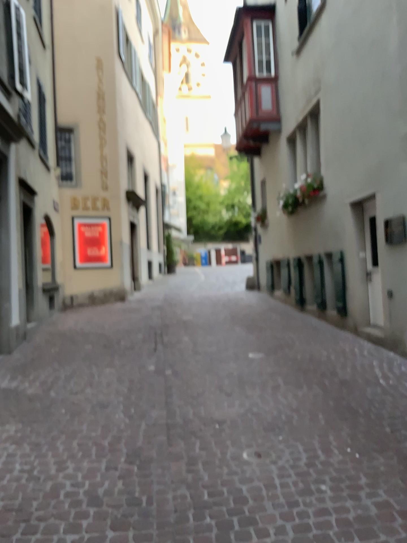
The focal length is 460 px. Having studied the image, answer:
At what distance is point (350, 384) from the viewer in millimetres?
4332

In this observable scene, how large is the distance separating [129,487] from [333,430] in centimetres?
154

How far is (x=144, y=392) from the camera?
4.43 meters

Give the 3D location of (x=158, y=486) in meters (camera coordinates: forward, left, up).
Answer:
(2.74, 0.27, -1.29)

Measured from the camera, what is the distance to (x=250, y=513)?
7.97 ft

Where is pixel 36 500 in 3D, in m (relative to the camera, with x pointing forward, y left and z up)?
(2.58, 0.95, -1.30)

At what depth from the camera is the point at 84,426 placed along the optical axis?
3.63 meters

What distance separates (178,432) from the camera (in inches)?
138

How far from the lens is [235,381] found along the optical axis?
4.64 meters

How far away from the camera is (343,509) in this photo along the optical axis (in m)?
2.40

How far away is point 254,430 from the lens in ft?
11.4

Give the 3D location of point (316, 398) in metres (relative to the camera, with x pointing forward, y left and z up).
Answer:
(4.04, -0.98, -1.14)

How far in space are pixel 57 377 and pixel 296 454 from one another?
9.18 ft

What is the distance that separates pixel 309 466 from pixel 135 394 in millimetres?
2002

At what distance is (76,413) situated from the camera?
3.89 m
